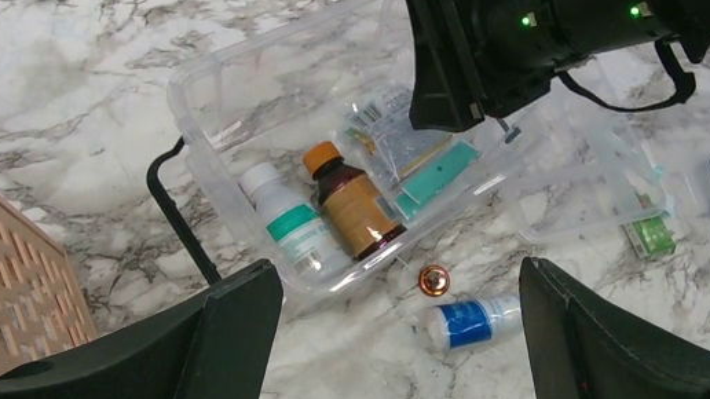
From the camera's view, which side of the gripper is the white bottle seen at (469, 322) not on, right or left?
left
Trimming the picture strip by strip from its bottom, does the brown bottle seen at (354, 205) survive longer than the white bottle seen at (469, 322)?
yes
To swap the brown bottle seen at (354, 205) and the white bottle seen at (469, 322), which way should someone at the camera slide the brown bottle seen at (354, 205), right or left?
right
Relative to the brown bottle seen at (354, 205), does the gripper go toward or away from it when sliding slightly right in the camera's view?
away from
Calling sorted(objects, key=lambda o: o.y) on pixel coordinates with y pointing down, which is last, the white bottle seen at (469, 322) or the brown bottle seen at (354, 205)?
the white bottle
